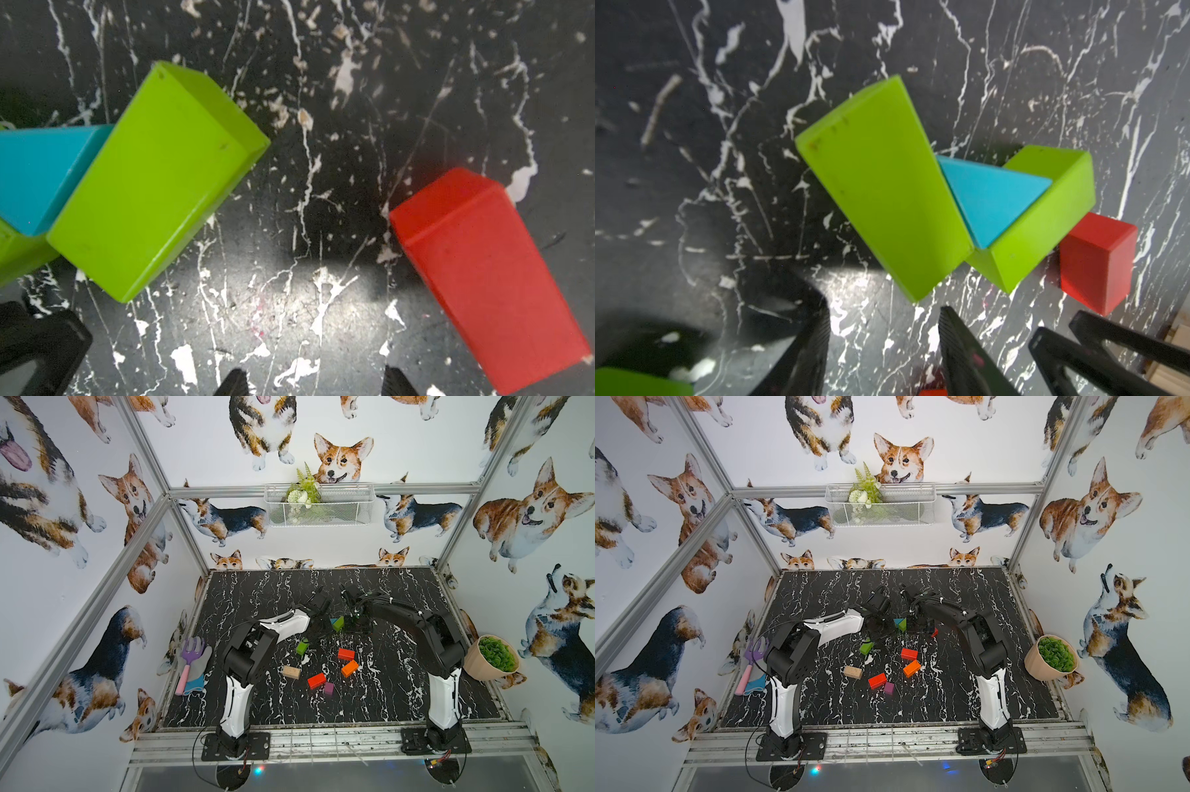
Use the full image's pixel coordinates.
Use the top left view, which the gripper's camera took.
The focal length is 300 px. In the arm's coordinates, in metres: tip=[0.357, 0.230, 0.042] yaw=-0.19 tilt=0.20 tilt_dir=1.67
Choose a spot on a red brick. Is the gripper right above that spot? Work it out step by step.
Red brick: at (488, 277)
Where the gripper would land: (325, 326)
Error right in the image ≈ 0.045 m
Error up in the image ≈ 0.037 m
Image right, in the arm's axes = (cos(yaw), sin(yaw)) = (cos(-0.19), sin(-0.19)) = (0.982, -0.189)
Image up, in the arm's axes = (-sin(yaw), cos(yaw)) = (0.189, 0.982)
Move = error right × image right + error up × image up = 0.045 × (0.982, -0.189) + 0.037 × (0.189, 0.982) = (0.051, 0.028) m
New position = tip + move = (0.357, 0.230) + (0.051, 0.028) = (0.408, 0.258) m
Distance to move = √(0.051² + 0.028²) = 0.058 m
Lined up (within 0.02 m)? 0.058 ≥ 0.02, so no
